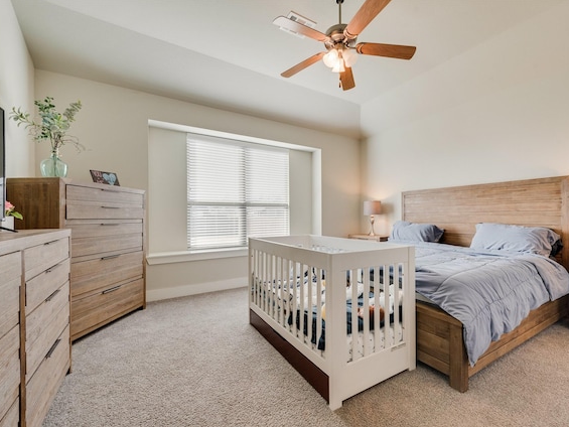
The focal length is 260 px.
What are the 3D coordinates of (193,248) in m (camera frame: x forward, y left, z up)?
(3.67, 1.24, -0.48)

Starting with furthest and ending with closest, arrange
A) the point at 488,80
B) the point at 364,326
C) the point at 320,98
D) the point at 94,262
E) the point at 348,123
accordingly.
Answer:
the point at 348,123, the point at 320,98, the point at 488,80, the point at 94,262, the point at 364,326

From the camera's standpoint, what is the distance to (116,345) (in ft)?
6.94

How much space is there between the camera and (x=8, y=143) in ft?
6.56

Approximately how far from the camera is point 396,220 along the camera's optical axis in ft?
13.7

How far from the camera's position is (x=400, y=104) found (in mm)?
3649

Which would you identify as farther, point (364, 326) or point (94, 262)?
point (94, 262)

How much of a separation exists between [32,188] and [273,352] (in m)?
2.09

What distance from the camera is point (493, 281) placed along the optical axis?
64.9 inches

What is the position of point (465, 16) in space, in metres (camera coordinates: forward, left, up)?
(2.10, -1.52, 1.65)

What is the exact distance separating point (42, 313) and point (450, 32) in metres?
3.55

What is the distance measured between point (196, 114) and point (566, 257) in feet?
14.2

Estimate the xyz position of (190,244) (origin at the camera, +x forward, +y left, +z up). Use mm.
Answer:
(3648, 1272, -423)

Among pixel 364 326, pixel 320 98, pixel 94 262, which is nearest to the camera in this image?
pixel 364 326

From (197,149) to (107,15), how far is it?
5.40 ft

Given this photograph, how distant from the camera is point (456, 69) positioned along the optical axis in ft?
9.26

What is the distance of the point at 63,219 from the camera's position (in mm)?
2020

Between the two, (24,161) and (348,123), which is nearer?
(24,161)

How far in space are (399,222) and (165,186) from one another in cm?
330

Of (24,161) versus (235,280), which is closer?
(24,161)

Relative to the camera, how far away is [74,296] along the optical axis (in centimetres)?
215

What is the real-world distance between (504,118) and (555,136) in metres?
0.54

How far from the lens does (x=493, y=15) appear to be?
208 cm
